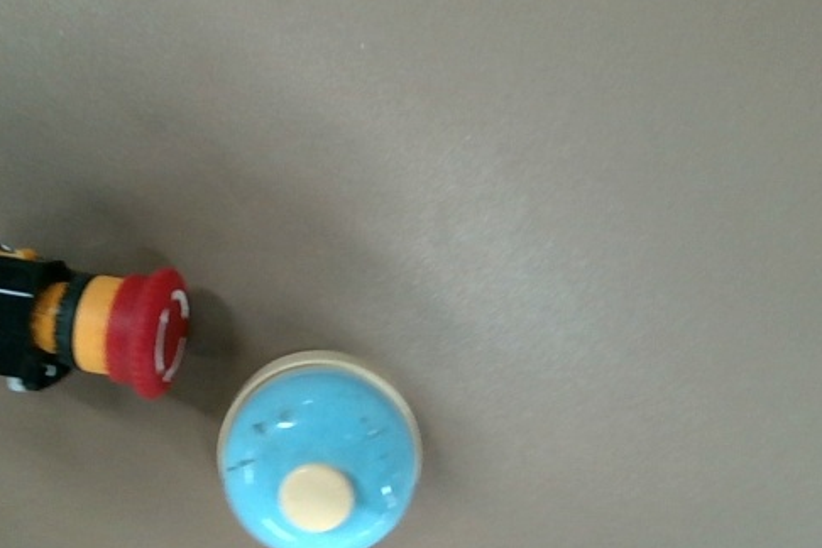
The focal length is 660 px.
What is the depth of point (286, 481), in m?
0.182
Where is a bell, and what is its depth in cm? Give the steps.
Location: (320, 477)
Edge pixels: (219, 456), (420, 456)
Span in the image = 420 - 219 = 201 px
Physical span ~ 6.0 cm
Depth = focal length * physical span / span in the image = 660 * 6.0 / 201 = 19.7 cm
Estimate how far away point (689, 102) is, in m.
0.203
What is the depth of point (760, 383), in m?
0.219
